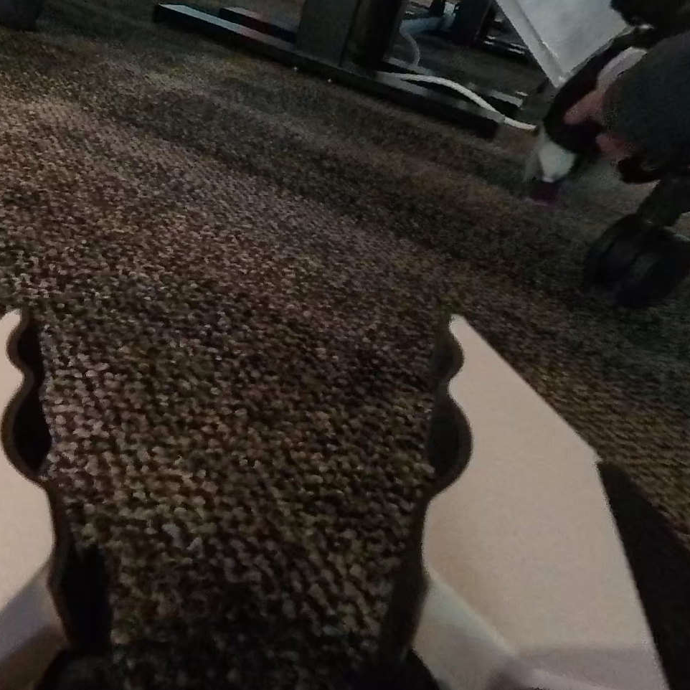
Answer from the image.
Which of the spot at (376,427) and the spot at (467,544) is the camera farther from? Reply in plain English.
Of the spot at (376,427) and the spot at (467,544), the camera is farther from the spot at (376,427).
how far past the spot at (520,661) is the spot at (663,338), depth-wise
Measure in cm. Reply in plain English.
The distance from the camera to the spot at (663,338) minus the distance to the spot at (520,661) comes out to 39.2 cm.
Give the 3D distance separating the spot at (584,149) and the spot at (485,530). Measure in cm. Reply in plain English.
The 3D distance between the spot at (584,149) and the spot at (485,530) comes to 57.3 cm.
how far away is the spot at (485,530) from the camera in this shot
Measure in cm. Reply in plain English.
The distance between the lens and the spot at (485,530) is 8.0 cm.
Answer this for the image: the spot at (12,648) closer to the camera than the spot at (584,149)? Yes or no?
Yes.
How far is the spot at (12,648) located from the spot at (376,427)? Measure in cm. Reply in plain English.
The distance separating the spot at (12,648) and the spot at (376,427) is roughly 21.8 cm.
